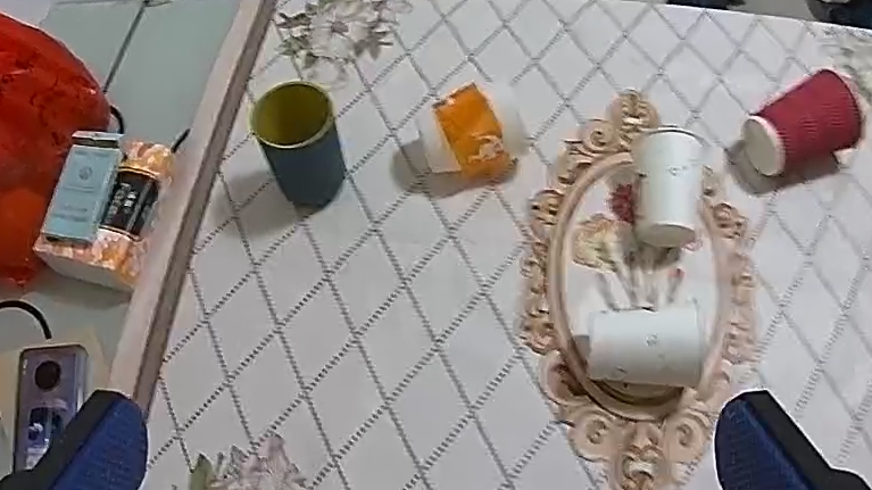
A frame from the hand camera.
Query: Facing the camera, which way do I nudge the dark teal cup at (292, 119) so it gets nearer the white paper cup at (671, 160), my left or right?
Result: left
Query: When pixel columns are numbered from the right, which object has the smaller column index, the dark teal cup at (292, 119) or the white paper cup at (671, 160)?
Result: the white paper cup
